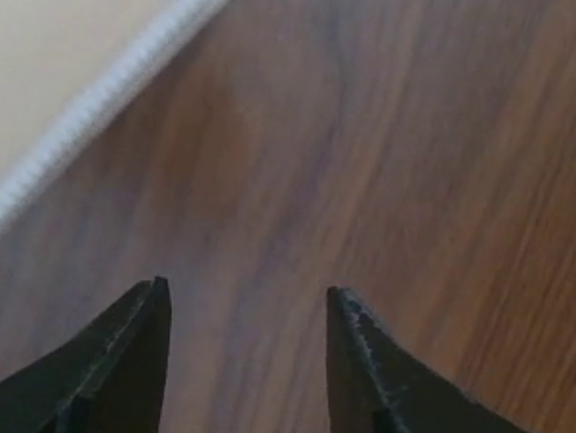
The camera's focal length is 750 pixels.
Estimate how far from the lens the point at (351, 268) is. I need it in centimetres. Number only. 22.2
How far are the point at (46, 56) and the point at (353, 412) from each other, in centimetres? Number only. 12.9
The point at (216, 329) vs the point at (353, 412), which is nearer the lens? point at (353, 412)
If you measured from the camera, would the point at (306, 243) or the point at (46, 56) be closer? point at (46, 56)
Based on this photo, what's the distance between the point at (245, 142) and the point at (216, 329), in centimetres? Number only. 5.6
